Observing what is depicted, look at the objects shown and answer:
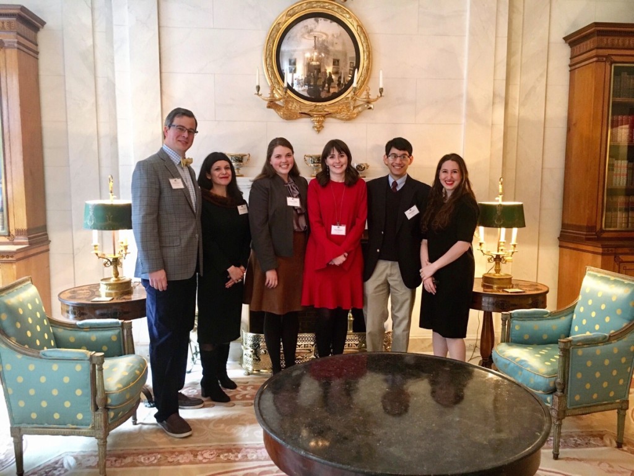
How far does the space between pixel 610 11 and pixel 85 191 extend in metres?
4.50

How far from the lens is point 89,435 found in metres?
2.12

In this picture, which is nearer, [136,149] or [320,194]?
[320,194]

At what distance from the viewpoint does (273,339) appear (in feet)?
9.64

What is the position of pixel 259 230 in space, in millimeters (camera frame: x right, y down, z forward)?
(-339, -42, 2756)

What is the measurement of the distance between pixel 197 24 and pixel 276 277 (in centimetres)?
214

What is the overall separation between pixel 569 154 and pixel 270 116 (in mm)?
2469

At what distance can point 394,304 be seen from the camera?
2.94 metres

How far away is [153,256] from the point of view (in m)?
2.31

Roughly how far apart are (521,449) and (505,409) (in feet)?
0.88

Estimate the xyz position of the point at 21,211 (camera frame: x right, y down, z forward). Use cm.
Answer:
(-215, -20, 343)

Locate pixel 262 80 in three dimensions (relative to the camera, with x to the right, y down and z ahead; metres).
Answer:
(-0.43, -1.24, 3.69)

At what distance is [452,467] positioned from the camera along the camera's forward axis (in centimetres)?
133

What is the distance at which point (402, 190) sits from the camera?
283cm

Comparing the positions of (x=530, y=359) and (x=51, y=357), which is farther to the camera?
(x=530, y=359)

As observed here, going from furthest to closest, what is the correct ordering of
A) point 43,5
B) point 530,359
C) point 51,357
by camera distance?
point 43,5, point 530,359, point 51,357

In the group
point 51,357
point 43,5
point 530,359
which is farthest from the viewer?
point 43,5

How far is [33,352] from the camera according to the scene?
2094mm

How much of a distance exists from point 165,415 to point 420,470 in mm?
1679

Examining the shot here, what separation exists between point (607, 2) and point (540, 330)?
2911 millimetres

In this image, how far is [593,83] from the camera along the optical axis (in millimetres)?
3605

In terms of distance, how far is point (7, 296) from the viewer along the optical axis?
2.20 m

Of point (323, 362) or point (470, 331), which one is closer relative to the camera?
point (323, 362)
